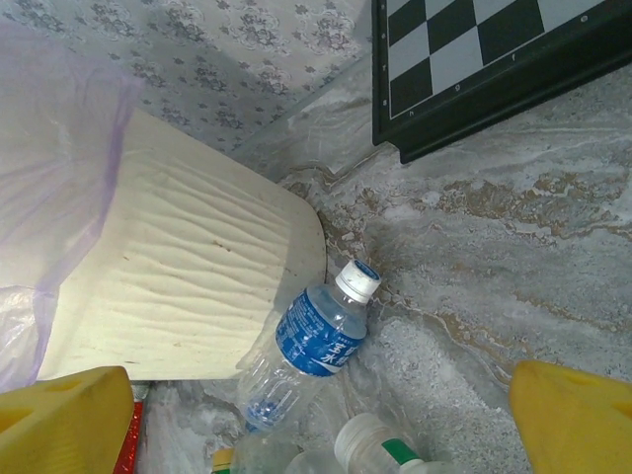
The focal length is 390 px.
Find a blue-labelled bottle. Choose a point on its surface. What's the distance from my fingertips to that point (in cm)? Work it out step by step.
Where the fingertips would meet: pixel (321, 383), depth ≈ 9.3 cm
Blue-labelled bottle: pixel (321, 330), depth ≈ 28.9 cm
Forward = object depth − fingertip depth = 28.9 − 9.3 = 19.6 cm
Right of the fingertips ≈ 0.2 cm
Down from the fingertips ≈ 3.4 cm
Distance = √(forward² + right² + down²) = √(19.6² + 0.2² + 3.4²) = 19.9 cm
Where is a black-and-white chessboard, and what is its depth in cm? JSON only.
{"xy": [439, 49], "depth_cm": 30.2}
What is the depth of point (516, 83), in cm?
25.8
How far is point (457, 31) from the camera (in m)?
0.29
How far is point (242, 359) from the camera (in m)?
0.36
